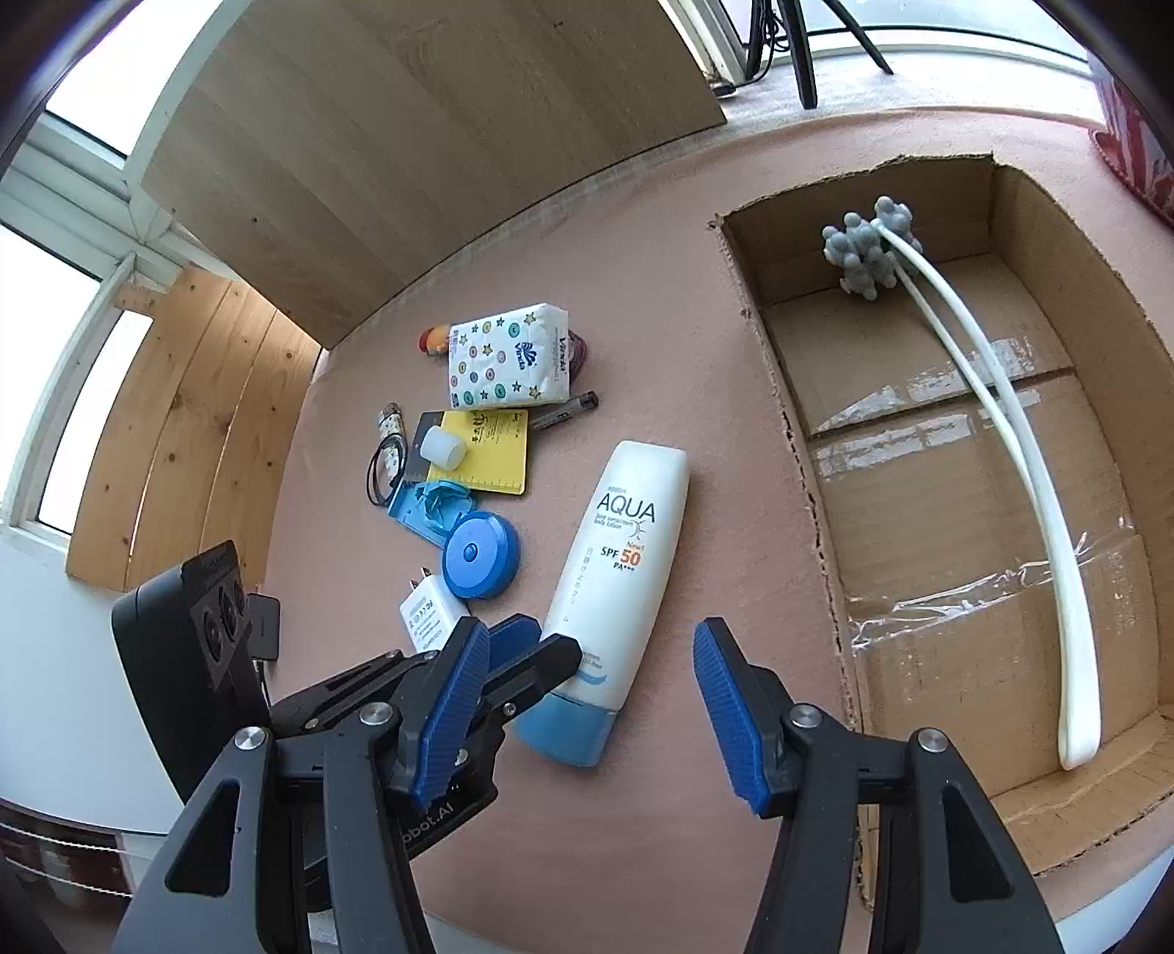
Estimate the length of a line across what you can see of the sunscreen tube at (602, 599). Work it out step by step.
True size ≈ 4.3 cm
Edges: (557, 584), (655, 617)
Apparent size = sqrt((655 - 557)^2 + (617 - 584)^2) = 103 px
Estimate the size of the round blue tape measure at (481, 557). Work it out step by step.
True size ≈ 4.8 cm
Edges: (481, 511), (481, 598)
Apparent size = 598 - 511 = 87 px
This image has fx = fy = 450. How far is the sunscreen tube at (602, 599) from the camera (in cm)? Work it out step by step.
Distance from the camera = focal length * true size / apparent size = 450 * 4.3 / 103 = 18.8 cm
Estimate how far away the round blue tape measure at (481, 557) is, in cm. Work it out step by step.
Distance from the camera = focal length * true size / apparent size = 450 * 4.8 / 87 = 24.8 cm
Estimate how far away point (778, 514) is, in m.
0.179
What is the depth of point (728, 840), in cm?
14.4
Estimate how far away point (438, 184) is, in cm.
34.0
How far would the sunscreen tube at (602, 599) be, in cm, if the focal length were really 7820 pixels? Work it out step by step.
Distance from the camera = focal length * true size / apparent size = 7820 * 4.3 / 103 = 326.5 cm
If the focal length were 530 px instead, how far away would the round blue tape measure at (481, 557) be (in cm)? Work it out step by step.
Distance from the camera = focal length * true size / apparent size = 530 * 4.8 / 87 = 29.2 cm
